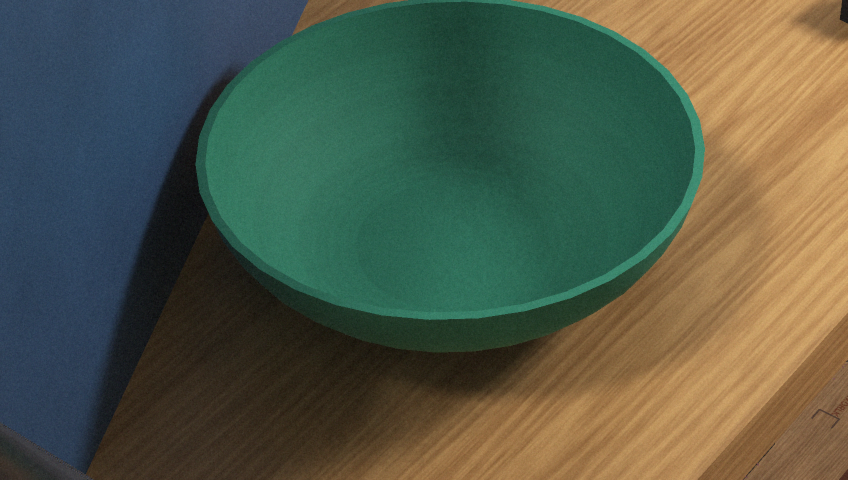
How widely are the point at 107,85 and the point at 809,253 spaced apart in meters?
0.235

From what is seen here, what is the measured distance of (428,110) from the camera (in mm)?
665

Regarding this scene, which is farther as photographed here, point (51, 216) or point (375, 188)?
point (375, 188)

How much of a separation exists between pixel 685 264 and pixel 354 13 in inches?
5.55

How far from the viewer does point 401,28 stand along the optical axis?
2.168 ft

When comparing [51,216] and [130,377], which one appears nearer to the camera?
[51,216]

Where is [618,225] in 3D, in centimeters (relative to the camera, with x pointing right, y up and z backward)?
(6.3, 0.5, -62.2)

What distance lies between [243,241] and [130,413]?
6.3cm

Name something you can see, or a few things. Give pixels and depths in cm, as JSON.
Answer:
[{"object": "bowl", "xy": [450, 171], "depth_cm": 65.6}]

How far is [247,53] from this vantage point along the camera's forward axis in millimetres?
672

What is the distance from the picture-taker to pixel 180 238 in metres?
0.625

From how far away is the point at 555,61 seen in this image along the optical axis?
25.82 inches

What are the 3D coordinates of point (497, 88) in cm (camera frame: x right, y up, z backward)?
(2.5, 5.2, -66.4)

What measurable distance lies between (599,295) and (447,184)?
0.110 metres

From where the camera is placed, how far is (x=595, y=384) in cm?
58.6

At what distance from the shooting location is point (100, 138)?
54.4 centimetres

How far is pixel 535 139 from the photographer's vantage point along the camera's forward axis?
2.156ft

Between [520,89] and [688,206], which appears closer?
[688,206]
